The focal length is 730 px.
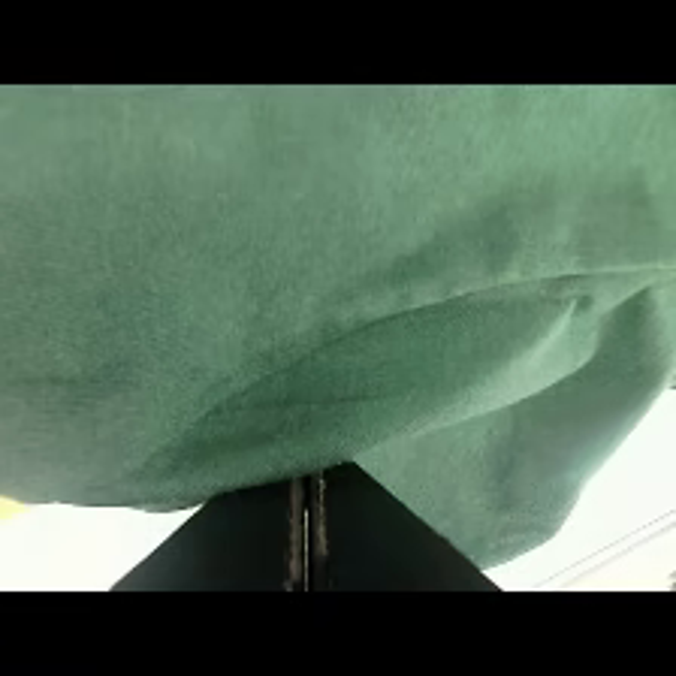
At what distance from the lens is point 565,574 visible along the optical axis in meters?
0.367

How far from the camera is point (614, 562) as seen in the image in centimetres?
40.2

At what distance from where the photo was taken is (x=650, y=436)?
0.308m

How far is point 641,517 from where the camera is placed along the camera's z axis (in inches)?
14.77

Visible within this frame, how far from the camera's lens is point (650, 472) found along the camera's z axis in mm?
337

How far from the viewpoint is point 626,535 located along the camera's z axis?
15.06 inches
